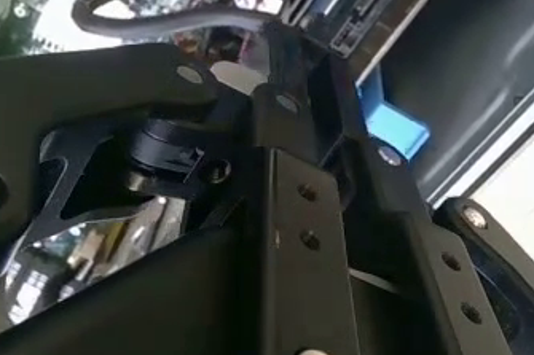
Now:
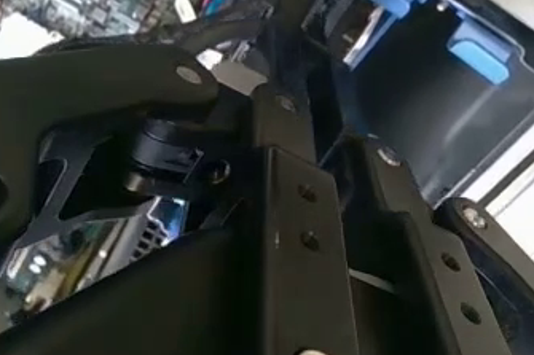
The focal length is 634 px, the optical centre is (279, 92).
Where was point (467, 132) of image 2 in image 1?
[532, 49]
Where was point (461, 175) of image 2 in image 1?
out of view
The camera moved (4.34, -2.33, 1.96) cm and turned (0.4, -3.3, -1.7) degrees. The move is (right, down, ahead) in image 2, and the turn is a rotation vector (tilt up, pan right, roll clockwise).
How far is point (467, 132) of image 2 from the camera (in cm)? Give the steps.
Match in image 1: (532, 49)
Lens distortion: small
Corrected for the turn = (532, 49) rotated by (-0.4, 3.3, 1.7) degrees = (576, 61)
Shift in x = 576 - 467 = 109 px
Pixels from centre = 576 - 279 = 297 px
Depth = (focal length * move right - pixels from centre * move ahead) / shift = (634 * 4.34 - 297 * 1.96) / 109 = (2751.56 - 582.12) / 109 = 2169.44 / 109 = 19.9 cm
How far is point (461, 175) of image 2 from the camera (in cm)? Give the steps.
Match in image 1: out of view, so can't triangulate
Depth by eye ≈ 18.1 cm
